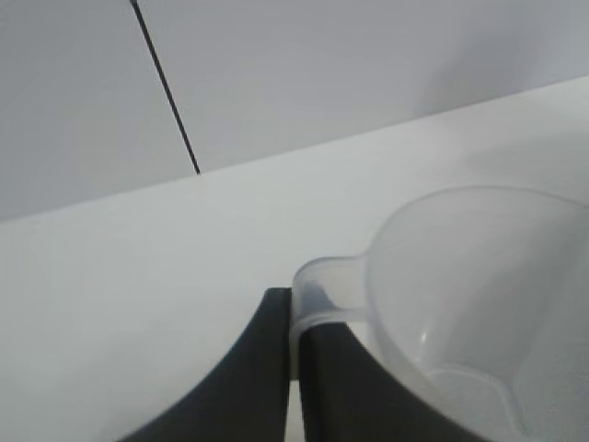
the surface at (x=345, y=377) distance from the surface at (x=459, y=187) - 29.9 centimeters
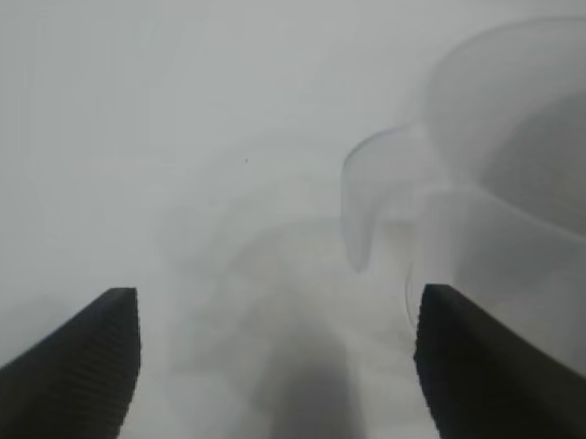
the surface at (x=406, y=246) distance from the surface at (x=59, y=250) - 13.1 centimeters
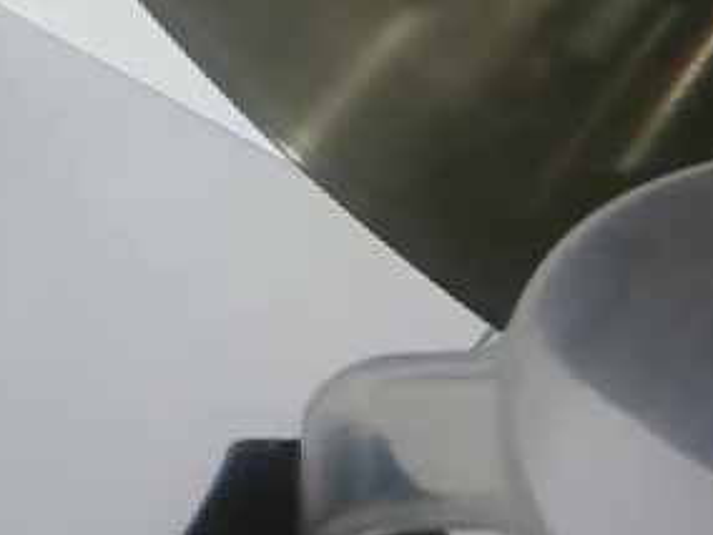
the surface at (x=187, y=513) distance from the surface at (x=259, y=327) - 7.9 centimeters
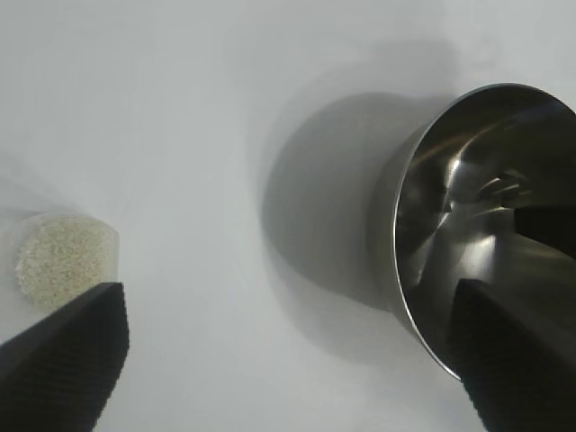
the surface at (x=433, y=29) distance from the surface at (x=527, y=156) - 14.3 centimeters
